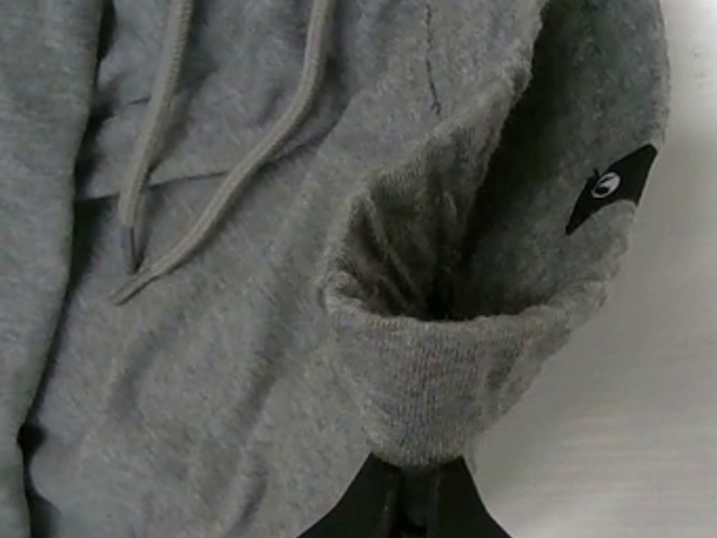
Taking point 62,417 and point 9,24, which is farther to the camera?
point 62,417

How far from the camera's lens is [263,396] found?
0.274m

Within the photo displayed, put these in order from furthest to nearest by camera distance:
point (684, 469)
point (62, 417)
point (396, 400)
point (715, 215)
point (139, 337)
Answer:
point (62, 417)
point (139, 337)
point (684, 469)
point (715, 215)
point (396, 400)

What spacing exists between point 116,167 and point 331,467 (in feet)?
0.382

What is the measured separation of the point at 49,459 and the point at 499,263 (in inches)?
8.44

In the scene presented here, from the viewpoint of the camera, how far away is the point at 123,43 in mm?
260

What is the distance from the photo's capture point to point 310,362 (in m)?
0.257

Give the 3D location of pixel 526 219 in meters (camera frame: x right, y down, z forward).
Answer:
(0.040, -0.012, 0.194)

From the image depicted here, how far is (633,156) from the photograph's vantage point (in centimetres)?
19.0

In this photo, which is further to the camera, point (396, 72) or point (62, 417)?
point (62, 417)

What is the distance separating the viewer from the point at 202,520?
298mm

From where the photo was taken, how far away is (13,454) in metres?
0.327

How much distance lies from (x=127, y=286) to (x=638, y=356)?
0.555ft

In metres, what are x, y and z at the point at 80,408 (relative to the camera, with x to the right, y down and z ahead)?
(-0.101, 0.052, 0.312)

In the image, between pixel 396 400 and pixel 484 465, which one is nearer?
pixel 396 400

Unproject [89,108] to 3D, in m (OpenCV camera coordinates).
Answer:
(-0.082, -0.049, 0.271)

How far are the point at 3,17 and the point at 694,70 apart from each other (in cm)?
20.3

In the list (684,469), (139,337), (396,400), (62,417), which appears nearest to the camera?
(396,400)

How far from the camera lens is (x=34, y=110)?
0.278 meters

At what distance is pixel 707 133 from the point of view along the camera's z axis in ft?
0.663

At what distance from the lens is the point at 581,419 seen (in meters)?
0.238

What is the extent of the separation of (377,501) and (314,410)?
152 millimetres

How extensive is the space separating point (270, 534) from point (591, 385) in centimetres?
12.6
